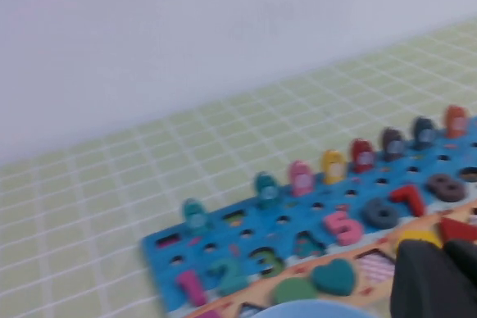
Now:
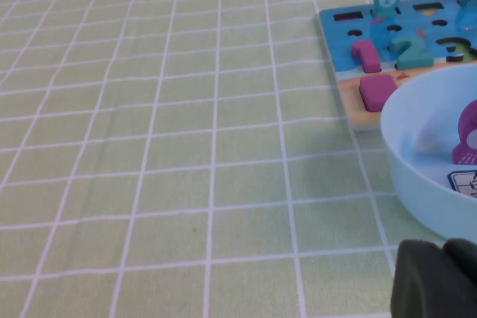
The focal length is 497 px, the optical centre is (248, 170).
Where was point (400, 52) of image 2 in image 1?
[219, 275]
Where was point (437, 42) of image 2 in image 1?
[248, 255]
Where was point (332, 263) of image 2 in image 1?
out of view
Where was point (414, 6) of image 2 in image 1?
[223, 217]
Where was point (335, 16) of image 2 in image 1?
[157, 242]
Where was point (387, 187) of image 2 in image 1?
out of view
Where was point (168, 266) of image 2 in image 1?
out of view
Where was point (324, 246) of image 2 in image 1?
out of view
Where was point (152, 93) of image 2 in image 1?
out of view
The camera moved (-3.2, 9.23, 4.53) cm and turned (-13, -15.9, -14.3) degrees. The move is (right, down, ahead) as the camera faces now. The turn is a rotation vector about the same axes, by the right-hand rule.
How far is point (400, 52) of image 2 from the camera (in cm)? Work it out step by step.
Same point in image 1: (219, 275)
Lens distortion: small
With the camera's turn undone = (219, 275) rotated by (13, 15.9, 14.3) degrees = (346, 169)
Shift in y = 169 - 52 = 117 px
Pixels from centre = 169 - 170 = -1 px
Depth = (focal length · move down - pixels from centre · move ahead) / shift = (497 · 9.23 - (-1) · 4.53) / 117 = (4587.31 - (-4.53)) / 117 = 4591.84 / 117 = 39.2 cm
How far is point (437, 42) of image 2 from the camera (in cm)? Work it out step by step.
Same point in image 1: (248, 255)
Lens distortion: small
With the camera's turn undone = (248, 255) rotated by (13, 15.9, 14.3) degrees = (380, 158)
Shift in y = 158 - 42 = 116 px
Pixels from centre = 158 - 170 = -12 px
Depth = (focal length · move down - pixels from centre · move ahead) / shift = (497 · 9.23 - (-12) · 4.53) / 116 = (4587.31 - (-54.36)) / 116 = 4641.67 / 116 = 40.0 cm
